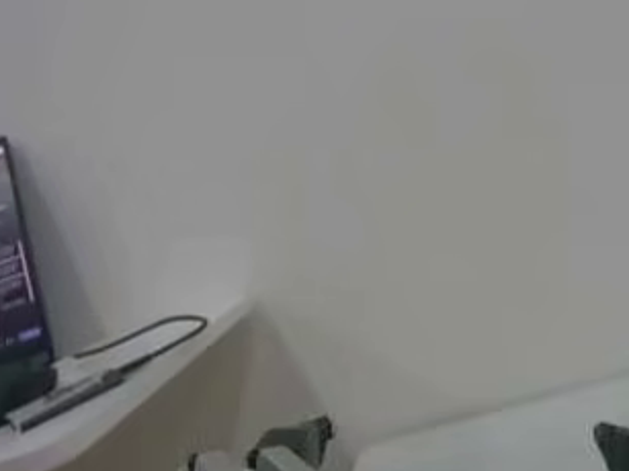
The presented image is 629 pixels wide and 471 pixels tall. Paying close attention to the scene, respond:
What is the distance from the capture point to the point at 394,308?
72.1 cm

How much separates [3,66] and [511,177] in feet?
1.820

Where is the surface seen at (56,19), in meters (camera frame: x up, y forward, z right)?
(0.224, 0.771, -0.263)

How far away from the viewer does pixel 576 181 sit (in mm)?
645

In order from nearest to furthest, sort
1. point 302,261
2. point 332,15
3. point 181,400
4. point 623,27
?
point 623,27 → point 332,15 → point 302,261 → point 181,400

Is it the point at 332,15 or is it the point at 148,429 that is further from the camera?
the point at 148,429

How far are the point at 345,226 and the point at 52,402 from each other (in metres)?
0.324

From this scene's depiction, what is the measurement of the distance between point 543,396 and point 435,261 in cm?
18.7

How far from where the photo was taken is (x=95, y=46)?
76.5 cm

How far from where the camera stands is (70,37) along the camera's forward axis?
2.528ft

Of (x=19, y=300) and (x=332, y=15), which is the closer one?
(x=332, y=15)

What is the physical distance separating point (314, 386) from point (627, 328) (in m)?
0.348

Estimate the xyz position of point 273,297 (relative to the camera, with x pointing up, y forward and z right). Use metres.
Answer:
(-0.069, 0.757, -0.042)

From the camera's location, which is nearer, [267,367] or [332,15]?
[332,15]

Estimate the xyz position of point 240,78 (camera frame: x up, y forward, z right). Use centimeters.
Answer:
(16.0, 72.6, -7.2)

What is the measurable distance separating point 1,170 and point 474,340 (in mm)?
543

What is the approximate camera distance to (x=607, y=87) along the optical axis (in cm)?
62.3

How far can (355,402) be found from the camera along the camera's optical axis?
2.466ft

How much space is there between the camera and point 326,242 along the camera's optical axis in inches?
28.71

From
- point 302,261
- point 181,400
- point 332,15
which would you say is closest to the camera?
point 332,15

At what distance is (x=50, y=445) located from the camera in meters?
0.455

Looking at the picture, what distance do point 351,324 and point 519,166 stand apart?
24.7 centimetres

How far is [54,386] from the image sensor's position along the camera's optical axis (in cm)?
59.9
